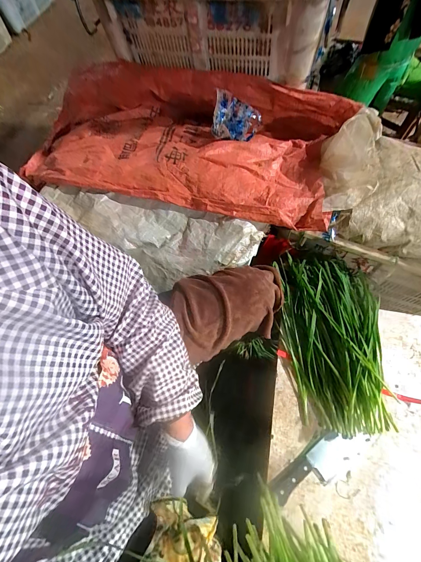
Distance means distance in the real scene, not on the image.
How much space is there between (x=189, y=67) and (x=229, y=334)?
728 millimetres

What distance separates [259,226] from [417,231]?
0.394 metres

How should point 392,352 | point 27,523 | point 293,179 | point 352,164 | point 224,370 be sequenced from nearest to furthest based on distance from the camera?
point 27,523, point 392,352, point 352,164, point 293,179, point 224,370

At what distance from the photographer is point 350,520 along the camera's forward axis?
49.3 centimetres

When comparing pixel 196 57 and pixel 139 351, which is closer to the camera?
pixel 139 351

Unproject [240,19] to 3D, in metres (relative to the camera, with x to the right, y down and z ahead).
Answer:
(0.067, -0.582, 0.575)

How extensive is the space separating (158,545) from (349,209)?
2.649ft

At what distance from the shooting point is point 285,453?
0.545 meters

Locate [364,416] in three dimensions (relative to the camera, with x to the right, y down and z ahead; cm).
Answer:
(31.4, 27.6, 52.7)

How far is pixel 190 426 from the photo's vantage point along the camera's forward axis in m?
0.416

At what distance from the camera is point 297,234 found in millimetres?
747

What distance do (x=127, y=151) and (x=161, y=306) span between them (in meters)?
0.551

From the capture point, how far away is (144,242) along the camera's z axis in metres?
0.680

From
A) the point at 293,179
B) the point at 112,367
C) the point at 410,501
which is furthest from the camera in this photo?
the point at 293,179

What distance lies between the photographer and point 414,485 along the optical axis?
51.1 centimetres

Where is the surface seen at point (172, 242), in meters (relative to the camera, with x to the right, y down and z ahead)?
(-0.102, -0.104, 0.688)

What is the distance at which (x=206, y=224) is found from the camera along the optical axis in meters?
0.688

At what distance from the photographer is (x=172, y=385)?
406 millimetres

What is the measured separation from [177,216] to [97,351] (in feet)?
1.594

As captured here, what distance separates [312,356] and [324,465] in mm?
214

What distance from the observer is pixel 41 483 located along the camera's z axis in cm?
24.1

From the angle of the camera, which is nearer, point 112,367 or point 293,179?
point 112,367

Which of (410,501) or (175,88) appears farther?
(175,88)
